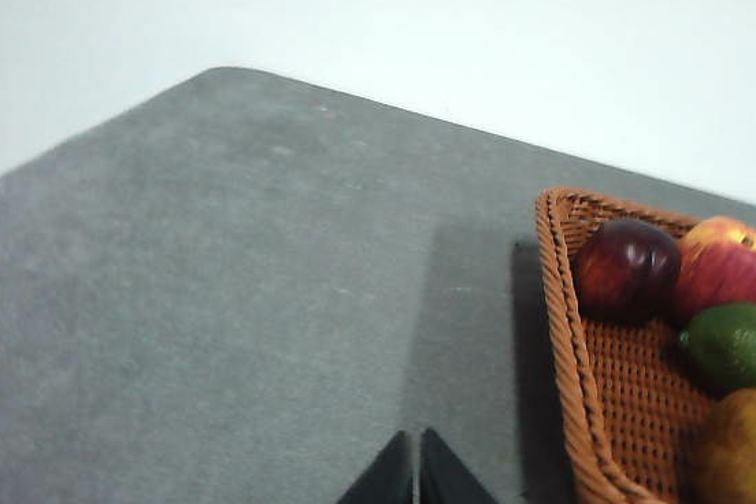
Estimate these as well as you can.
Question: If you pan a magnifier upward starting at the photo's bottom edge, which of the green avocado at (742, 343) or the red apple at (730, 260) does it pass over first?
(A) the red apple
(B) the green avocado
Answer: (B) the green avocado

Question: Are both of these false from the camera's view: 'the green avocado is right of the gripper' and 'the gripper is left of the green avocado'?
(A) yes
(B) no
Answer: (B) no

Question: Which way should a virtual pan shift the view, left or right, so that the green avocado drifts toward the edge?
(A) left
(B) right
Answer: (A) left

